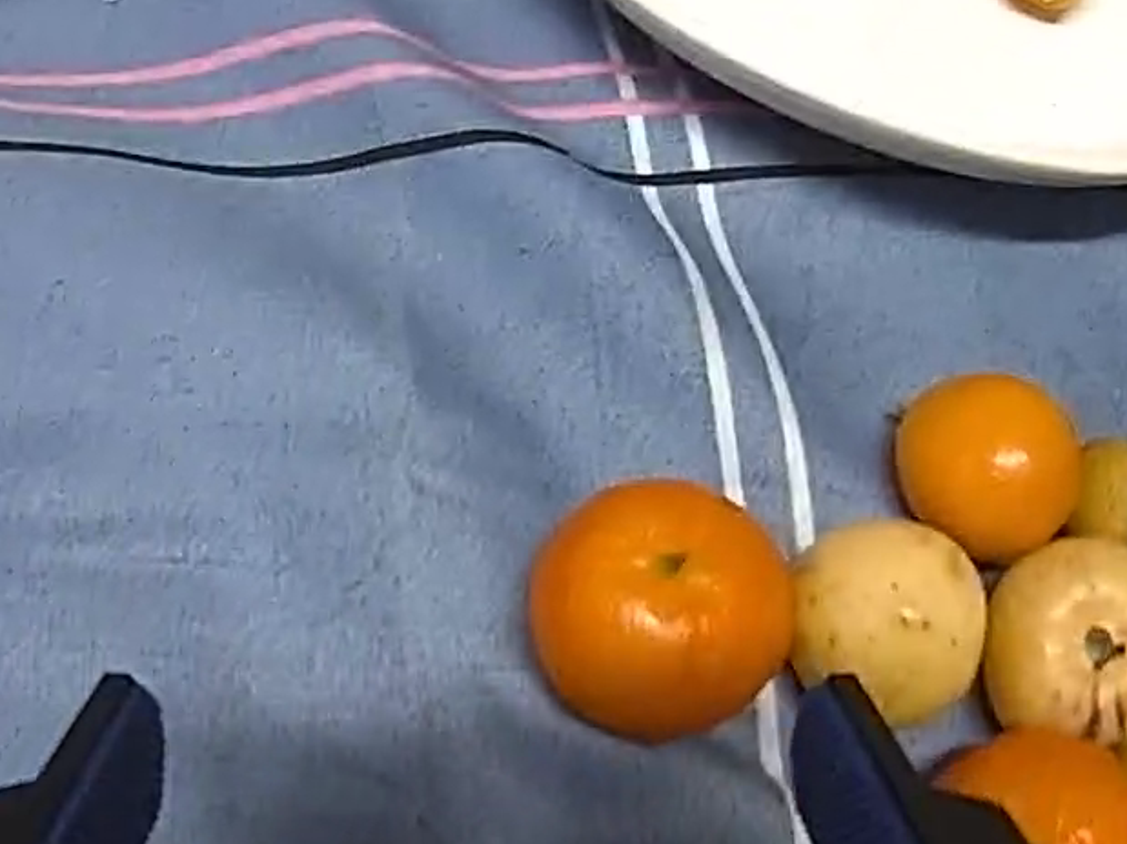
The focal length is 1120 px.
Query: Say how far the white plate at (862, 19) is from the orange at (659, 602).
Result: 181 mm
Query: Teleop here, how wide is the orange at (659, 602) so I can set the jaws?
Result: 44 mm
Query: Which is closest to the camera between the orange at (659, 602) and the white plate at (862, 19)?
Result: the orange
